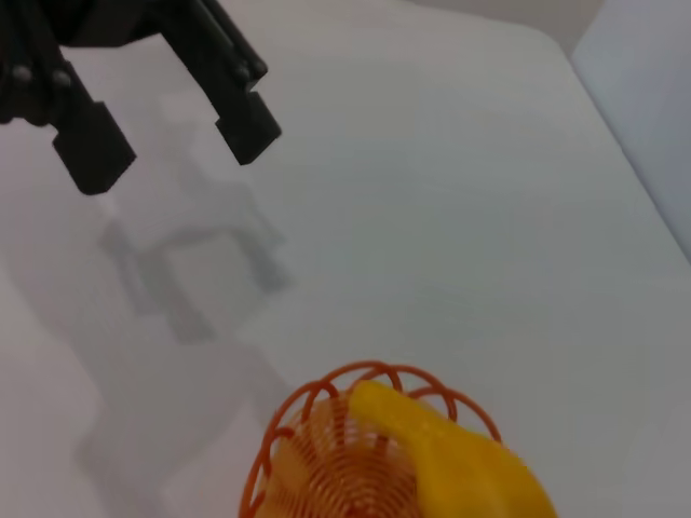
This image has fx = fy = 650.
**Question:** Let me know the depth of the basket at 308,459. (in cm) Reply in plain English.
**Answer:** The distance from the camera to the basket at 308,459 is 26.7cm.

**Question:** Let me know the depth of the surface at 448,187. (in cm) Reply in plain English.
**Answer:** The distance from the camera to the surface at 448,187 is 44.0cm.

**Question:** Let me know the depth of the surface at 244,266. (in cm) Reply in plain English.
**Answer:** The distance from the camera to the surface at 244,266 is 34.9cm.

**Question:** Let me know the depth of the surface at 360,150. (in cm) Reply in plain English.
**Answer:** The distance from the camera to the surface at 360,150 is 43.8cm.

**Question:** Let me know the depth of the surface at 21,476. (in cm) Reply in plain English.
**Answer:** The distance from the camera to the surface at 21,476 is 25.4cm.

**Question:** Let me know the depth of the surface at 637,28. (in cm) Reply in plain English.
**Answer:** The distance from the camera to the surface at 637,28 is 52.9cm.

